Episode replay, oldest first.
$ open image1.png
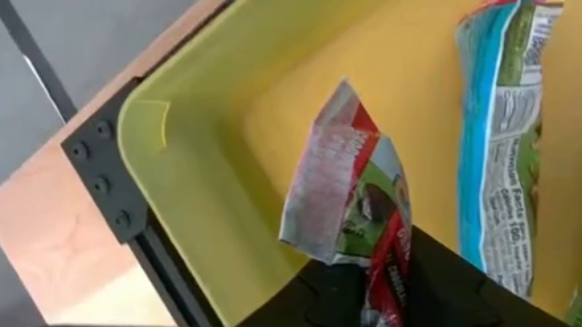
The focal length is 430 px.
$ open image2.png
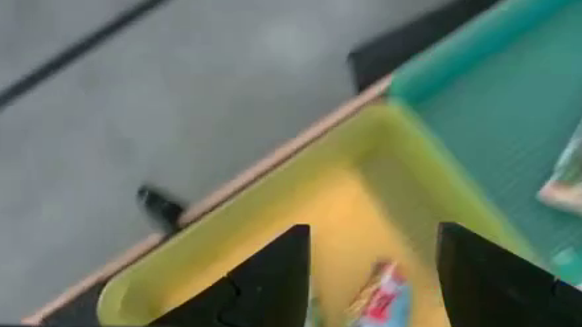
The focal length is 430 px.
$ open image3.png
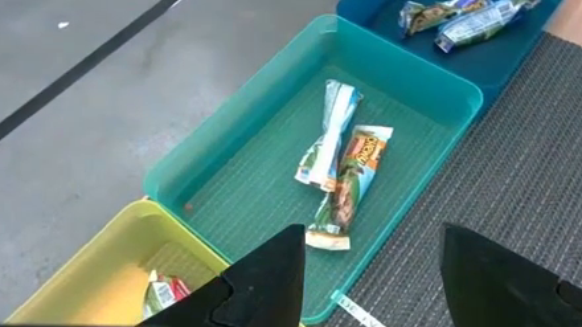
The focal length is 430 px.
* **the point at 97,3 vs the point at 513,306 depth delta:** 73 in
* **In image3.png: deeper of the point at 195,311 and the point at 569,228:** The point at 569,228
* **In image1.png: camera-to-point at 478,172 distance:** 6 in
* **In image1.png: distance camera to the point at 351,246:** 3 in
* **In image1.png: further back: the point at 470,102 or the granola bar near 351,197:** The point at 470,102
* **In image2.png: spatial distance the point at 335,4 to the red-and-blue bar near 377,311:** 52 in
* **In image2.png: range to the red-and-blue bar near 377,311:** 12 in
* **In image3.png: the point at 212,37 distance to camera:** 68 in
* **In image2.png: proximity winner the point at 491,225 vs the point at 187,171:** The point at 491,225
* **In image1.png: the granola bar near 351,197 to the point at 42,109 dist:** 59 in
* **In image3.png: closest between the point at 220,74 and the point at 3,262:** The point at 3,262
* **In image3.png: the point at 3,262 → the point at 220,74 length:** 36 in
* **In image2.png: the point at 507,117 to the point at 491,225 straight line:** 5 in
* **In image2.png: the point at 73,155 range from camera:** 56 in
